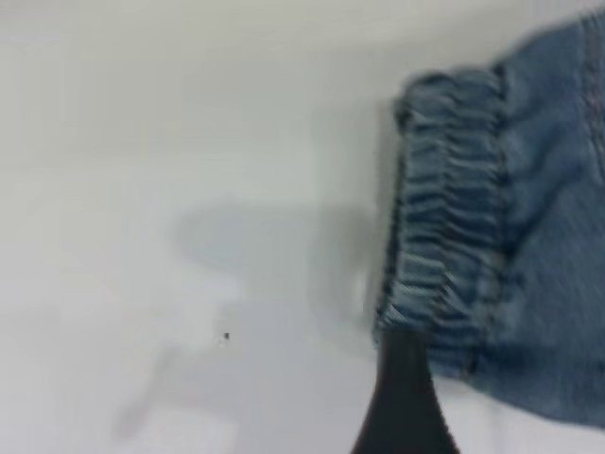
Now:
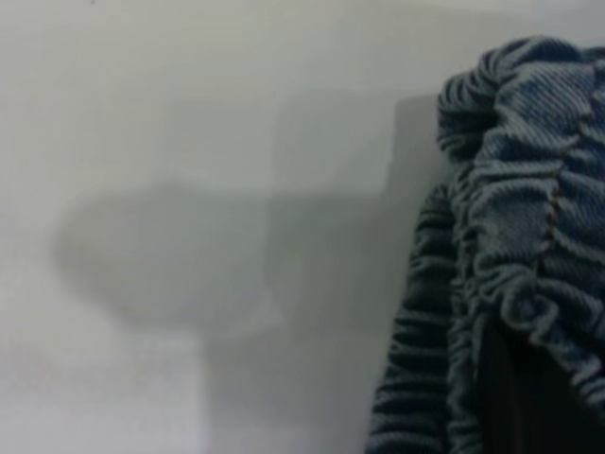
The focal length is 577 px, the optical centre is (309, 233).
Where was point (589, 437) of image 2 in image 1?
on the gripper
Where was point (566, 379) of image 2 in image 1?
on the gripper
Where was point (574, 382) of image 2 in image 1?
on the gripper
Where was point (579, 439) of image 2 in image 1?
on the gripper
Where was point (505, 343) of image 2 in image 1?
on the gripper
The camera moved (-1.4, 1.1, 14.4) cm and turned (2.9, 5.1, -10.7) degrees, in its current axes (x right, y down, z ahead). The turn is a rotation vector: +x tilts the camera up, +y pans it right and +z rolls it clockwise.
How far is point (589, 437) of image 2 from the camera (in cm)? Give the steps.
In image 1: it moves with the camera, so can't triangulate
Depth by eye: about 8.7 cm
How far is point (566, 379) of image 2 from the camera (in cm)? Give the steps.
In image 1: it moves with the camera, so can't triangulate
Depth by eye: about 10.3 cm
